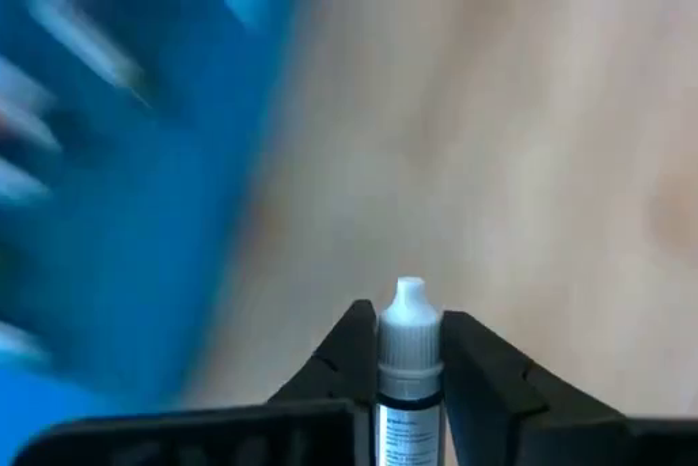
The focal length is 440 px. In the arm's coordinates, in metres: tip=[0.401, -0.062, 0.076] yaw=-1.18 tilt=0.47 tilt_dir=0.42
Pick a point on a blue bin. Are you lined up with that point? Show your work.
Blue bin: pixel (93, 231)
Going straight down, the gripper lands at: (408, 316)
Gap right in the image ≈ -0.131 m
Gap up in the image ≈ 0.034 m
Image right, in the arm's axes = (cos(yaw), sin(yaw)) = (cos(-1.18), sin(-1.18)) = (0.381, -0.925)
Image up, in the arm's axes = (-sin(yaw), cos(yaw)) = (0.925, 0.381)
Move = gap right × image right + gap up × image up = -0.131 × (0.381, -0.925) + 0.034 × (0.925, 0.381) = (-0.018, 0.134) m
New position = tip + move = (0.401, -0.062) + (-0.018, 0.134) = (0.383, 0.072) m
Distance to move = √((-0.018)² + 0.134²) = 0.135 m
Lined up (within 0.02 m)? 0.135 ≥ 0.02, so no
